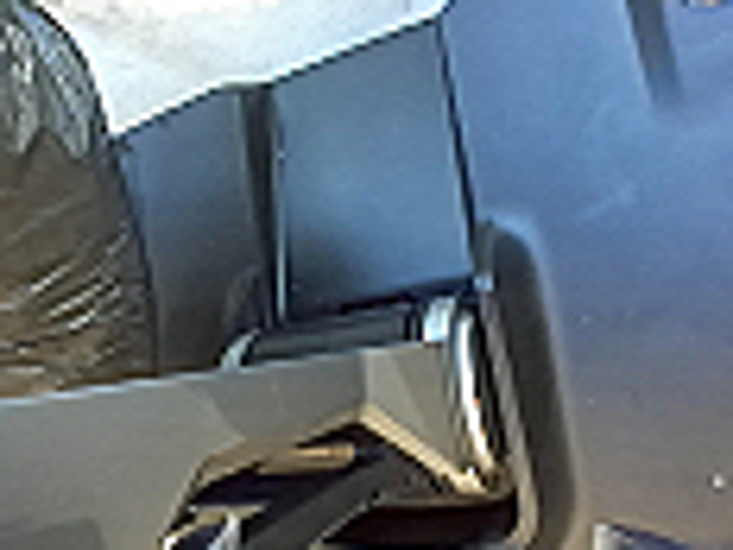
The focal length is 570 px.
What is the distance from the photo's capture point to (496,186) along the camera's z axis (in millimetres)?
421

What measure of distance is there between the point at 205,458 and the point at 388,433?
129 millimetres

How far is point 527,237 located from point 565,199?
0.118 ft

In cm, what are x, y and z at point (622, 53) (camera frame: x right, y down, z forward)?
(17.3, -15.1, 39.7)

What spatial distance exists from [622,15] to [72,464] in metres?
0.423

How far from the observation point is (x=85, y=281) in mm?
286

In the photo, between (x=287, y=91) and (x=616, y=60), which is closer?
(x=616, y=60)

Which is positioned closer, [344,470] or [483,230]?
[344,470]

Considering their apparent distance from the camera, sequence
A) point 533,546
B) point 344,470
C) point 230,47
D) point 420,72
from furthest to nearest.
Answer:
point 230,47, point 420,72, point 533,546, point 344,470

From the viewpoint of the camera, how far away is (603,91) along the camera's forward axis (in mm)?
400

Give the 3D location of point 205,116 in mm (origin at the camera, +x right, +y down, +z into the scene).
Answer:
(-158, -155, 553)

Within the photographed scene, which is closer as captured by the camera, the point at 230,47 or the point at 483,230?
the point at 483,230

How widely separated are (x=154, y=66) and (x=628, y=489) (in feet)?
2.743

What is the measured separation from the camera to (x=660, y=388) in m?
0.367

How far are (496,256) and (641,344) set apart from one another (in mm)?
107

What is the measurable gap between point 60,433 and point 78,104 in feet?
0.711

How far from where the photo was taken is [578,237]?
0.393m

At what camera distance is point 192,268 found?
0.541 metres

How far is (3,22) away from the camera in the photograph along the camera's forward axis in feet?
0.897

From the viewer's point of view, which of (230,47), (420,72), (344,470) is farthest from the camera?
(230,47)

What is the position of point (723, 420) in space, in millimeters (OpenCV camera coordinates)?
(215, 88, 354)

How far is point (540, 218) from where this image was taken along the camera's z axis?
40.4 cm

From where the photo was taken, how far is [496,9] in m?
0.437
